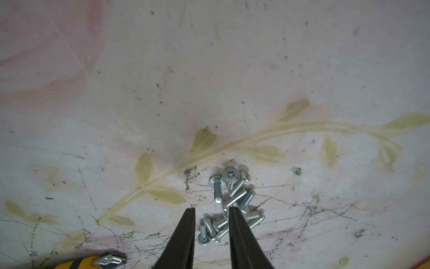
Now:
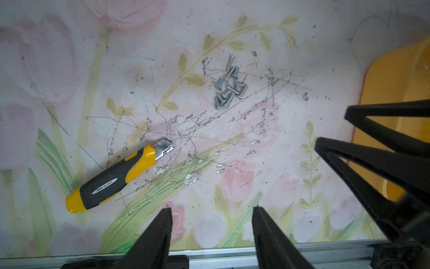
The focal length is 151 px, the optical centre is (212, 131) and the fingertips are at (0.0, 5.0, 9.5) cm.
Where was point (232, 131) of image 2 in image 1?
[221, 254]
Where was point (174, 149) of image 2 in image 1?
[130, 260]
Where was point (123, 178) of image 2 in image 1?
out of view
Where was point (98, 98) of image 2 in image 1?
out of view
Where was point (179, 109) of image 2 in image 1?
[137, 225]
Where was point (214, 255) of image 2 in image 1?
out of view
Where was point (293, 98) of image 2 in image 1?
[337, 233]
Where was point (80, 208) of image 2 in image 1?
out of view
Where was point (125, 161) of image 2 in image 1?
out of view
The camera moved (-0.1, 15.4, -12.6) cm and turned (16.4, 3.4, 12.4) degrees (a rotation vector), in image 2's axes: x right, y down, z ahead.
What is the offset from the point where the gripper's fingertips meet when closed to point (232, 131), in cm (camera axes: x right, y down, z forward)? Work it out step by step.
Match in image 1: (221, 254)
Lens distortion: small
Corrected for the turn = (221, 254) rotated by (-16.4, -3.4, -12.4) degrees = (255, 343)
Parallax in y = 343 - 131 = 212 px
Pixels from centre = 343 - 131 = 212 px
Depth = (focal length * move down - pixels from centre * move ahead) / parallax = (151 * 15.4 - 212 * (-12.6)) / 212 = (2325.4 - (-2671.2)) / 212 = 4996.6 / 212 = 23.6 cm
Right of the camera = (x - centre x) * depth / focal length = (232 - 212) * 23.6 / 151 = 3.1 cm
Down from the camera = (y - centre y) * depth / focal length = (131 - 131) * 23.6 / 151 = 0.0 cm
From the fingertips = (right, down, depth) - fingertips = (3.1, 0.0, 23.6) - (0.0, 5.0, 9.5) = (3.1, -5.0, 14.1) cm
Would the fingertips close on that exact spot? no
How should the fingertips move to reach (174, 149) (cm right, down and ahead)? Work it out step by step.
Match in image 1: (130, 260)
Lens distortion: small
Corrected for the turn = (130, 260) rotated by (-16.4, -3.4, -12.4) degrees = (130, 398)
Parallax in y = 398 - 149 = 249 px
Pixels from centre = 398 - 131 = 267 px
Depth = (focal length * move down - pixels from centre * move ahead) / parallax = (151 * 15.4 - 267 * (-12.6)) / 249 = (2325.4 - (-3364.2)) / 249 = 5689.6 / 249 = 22.8 cm
Right of the camera ~ -5.7 cm
Down from the camera ~ 2.5 cm
From the fingertips = (right, down, depth) - fingertips = (-5.7, 2.5, 22.8) - (0.0, 5.0, 9.5) = (-5.7, -2.5, 13.3) cm
Would the fingertips close on that exact spot? no
